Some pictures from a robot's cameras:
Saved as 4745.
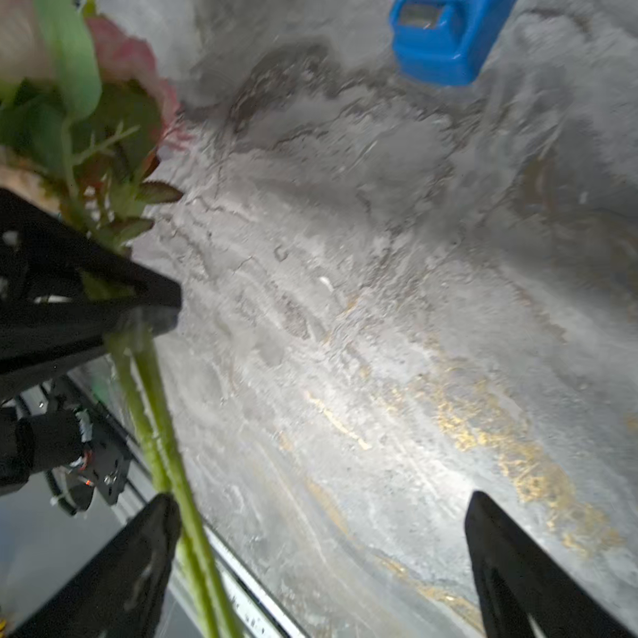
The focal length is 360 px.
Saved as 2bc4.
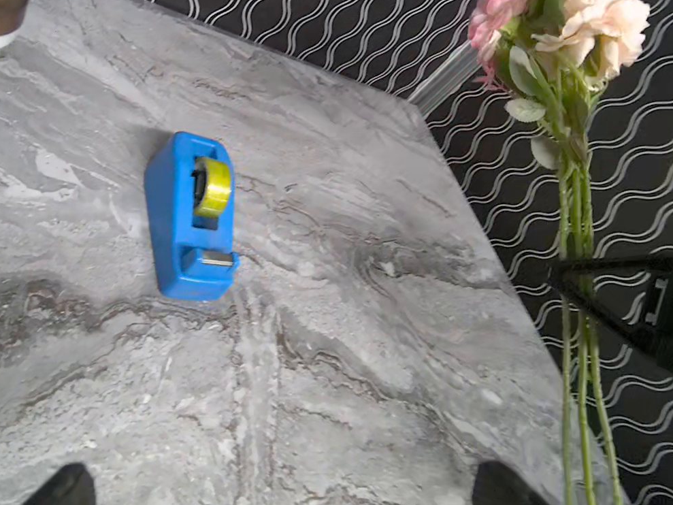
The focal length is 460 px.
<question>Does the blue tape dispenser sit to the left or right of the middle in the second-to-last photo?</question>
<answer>right</answer>
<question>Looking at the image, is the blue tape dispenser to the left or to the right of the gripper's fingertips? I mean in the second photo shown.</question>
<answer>left</answer>
